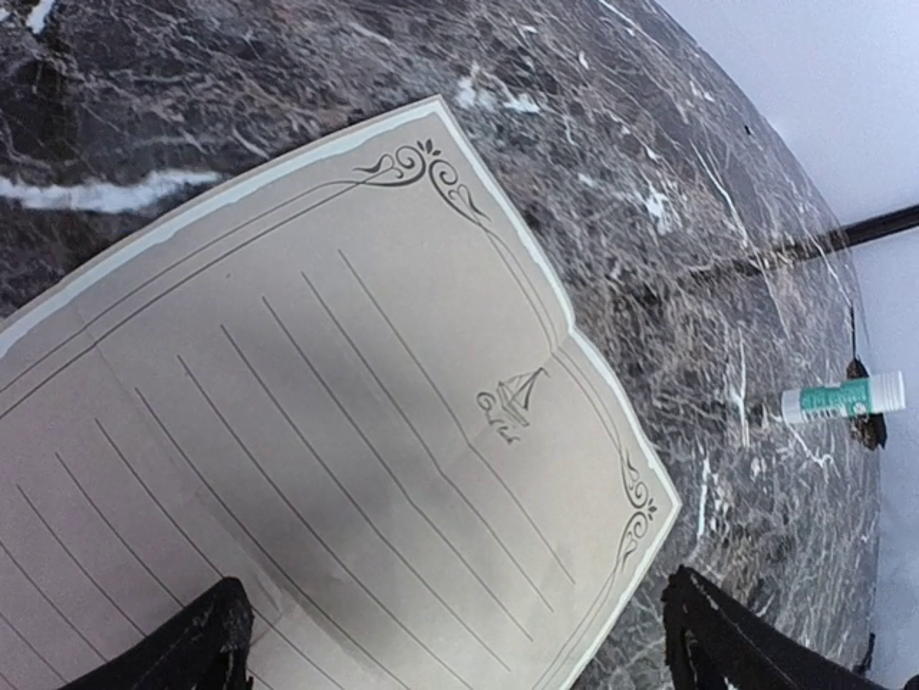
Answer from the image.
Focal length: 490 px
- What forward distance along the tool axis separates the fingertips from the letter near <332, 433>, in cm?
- approx. 3.5 centimeters
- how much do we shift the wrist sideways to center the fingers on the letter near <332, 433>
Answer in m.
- 0.031 meters left
